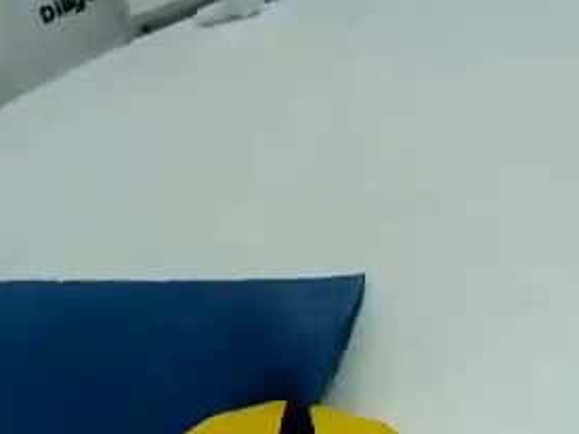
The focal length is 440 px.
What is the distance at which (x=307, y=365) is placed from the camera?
0.149 meters

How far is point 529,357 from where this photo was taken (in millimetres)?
129

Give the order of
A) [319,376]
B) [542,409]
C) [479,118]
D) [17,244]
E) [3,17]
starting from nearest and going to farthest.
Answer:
[542,409] < [319,376] < [479,118] < [17,244] < [3,17]

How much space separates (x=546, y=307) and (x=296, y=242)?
0.117m

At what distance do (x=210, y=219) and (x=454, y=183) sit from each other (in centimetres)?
13.3

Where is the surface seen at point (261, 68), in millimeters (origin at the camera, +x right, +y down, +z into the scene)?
(-29, -154, 443)

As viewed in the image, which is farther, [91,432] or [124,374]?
[124,374]

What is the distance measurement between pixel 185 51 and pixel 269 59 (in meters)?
0.231

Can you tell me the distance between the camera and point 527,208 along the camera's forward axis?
183 mm

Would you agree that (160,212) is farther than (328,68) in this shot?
No

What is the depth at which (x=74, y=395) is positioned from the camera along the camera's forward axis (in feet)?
0.549

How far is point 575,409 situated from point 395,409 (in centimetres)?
6.0

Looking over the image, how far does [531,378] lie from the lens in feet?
0.406

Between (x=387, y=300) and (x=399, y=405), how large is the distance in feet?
0.151

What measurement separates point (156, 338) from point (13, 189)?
0.323 m

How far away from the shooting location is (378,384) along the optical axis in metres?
0.142

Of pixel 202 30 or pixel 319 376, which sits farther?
pixel 202 30

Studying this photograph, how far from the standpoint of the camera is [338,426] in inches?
3.83

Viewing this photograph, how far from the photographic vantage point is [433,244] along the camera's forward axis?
185mm

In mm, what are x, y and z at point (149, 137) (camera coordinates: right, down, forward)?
(-125, -71, 380)

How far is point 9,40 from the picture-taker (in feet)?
6.939

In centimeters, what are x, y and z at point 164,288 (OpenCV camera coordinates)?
(-6.1, 3.5, 20.9)

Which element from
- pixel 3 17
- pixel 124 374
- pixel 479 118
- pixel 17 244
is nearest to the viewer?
pixel 124 374
